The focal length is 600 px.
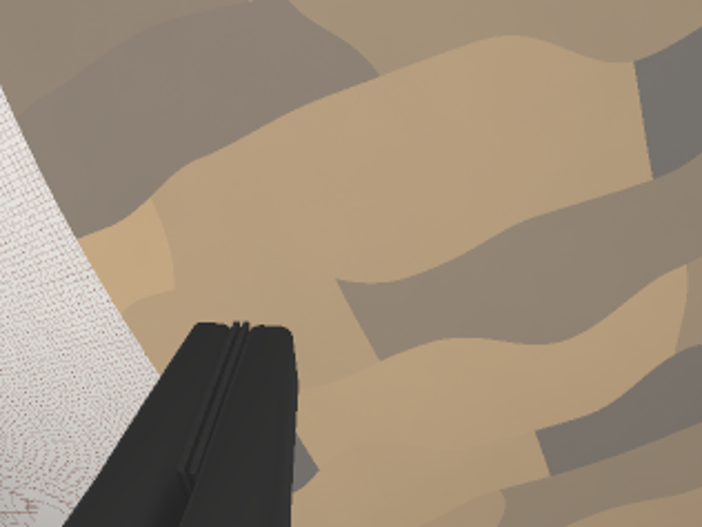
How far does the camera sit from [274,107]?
16.8 centimetres

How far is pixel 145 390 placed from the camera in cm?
129.1

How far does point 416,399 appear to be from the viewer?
219 millimetres

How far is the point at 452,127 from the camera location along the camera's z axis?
16.7cm

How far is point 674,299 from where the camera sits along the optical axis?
19.1cm

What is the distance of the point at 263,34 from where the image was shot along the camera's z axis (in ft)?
0.516
